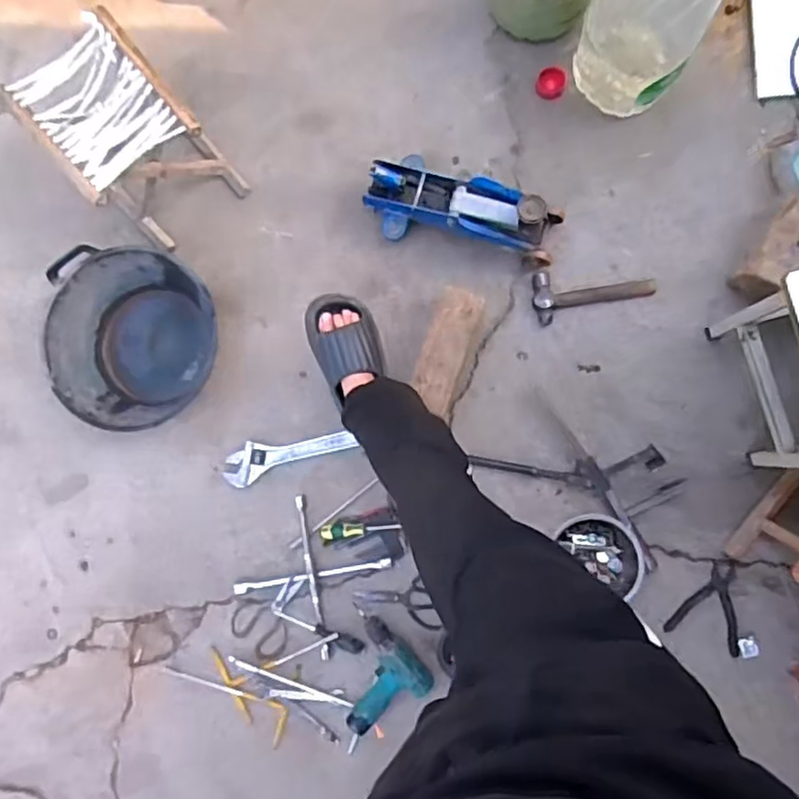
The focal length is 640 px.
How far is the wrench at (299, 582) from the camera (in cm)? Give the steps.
Edges: (257, 580), (358, 653)
Physical span across the view ≈ 25.8 cm
Apparent span = √((358 - 257)² + (653 - 580)²) = 125 px
Distance from the camera = focal length · physical span / apparent span = 640 · 25.8 / 125 = 132.1 cm
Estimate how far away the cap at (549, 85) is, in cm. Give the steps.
Edges: (551, 66), (551, 100)
Physical span across the view ≈ 7.2 cm
Apparent span = 100 - 66 = 34 px
Distance from the camera = focal length · physical span / apparent span = 640 · 7.2 / 34 = 135.5 cm
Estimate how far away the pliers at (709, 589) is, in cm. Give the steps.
Edges: (731, 561), (731, 657)
Physical span across the view ≈ 19.2 cm
Apparent span = 657 - 561 = 96 px
Distance from the camera = focal length · physical span / apparent span = 640 · 19.2 / 96 = 128.0 cm
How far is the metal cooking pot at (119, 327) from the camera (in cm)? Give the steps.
Edges: (130, 246), (130, 431)
Physical span across the view ≈ 38.8 cm
Apparent span = 431 - 246 = 185 px
Distance from the camera = focal length · physical span / apparent span = 640 · 38.8 / 185 = 134.2 cm
